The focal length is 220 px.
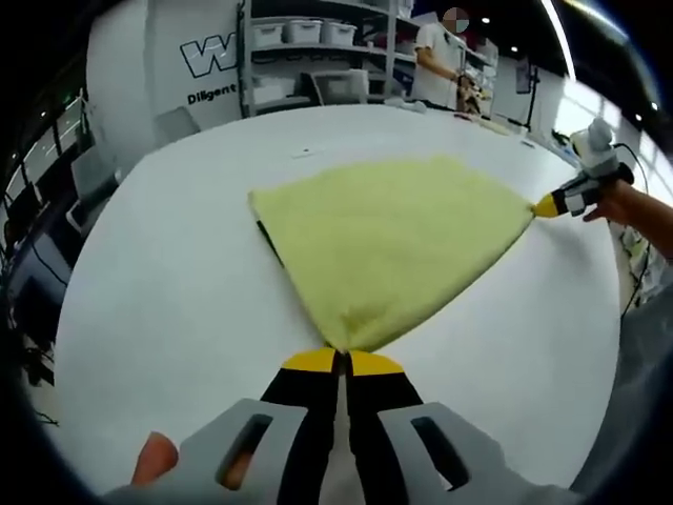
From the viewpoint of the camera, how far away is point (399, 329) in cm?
13.4

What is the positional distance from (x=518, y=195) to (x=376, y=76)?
274.3 cm

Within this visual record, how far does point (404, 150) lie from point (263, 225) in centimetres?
31.6

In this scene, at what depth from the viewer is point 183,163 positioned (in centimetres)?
38.7

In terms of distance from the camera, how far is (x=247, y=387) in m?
0.108

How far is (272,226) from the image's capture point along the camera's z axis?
0.206m

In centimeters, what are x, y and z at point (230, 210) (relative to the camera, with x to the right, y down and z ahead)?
(-13.0, -4.9, 23.6)

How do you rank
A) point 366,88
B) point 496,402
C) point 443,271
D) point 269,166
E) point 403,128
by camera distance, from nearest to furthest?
point 496,402, point 443,271, point 269,166, point 403,128, point 366,88

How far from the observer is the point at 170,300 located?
14.6 cm

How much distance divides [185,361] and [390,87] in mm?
2674

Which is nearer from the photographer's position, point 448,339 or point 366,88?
point 448,339

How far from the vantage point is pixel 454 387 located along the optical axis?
0.107 m

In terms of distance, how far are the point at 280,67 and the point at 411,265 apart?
2.638 metres

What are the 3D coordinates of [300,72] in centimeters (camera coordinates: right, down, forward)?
(-46.7, -202.8, 187.3)

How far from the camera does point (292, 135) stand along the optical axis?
1.526 feet

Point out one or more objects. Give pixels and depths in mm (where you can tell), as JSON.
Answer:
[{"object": "pale yellow-green garment", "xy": [389, 237], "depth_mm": 188}, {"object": "template", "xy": [273, 235], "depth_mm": 198}, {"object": "white table", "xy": [189, 274], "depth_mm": 167}, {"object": "chair", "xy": [342, 84], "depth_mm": 1161}, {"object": "person", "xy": [436, 63]}]

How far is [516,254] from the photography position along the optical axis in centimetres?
19.2

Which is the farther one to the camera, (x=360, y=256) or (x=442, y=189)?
(x=442, y=189)
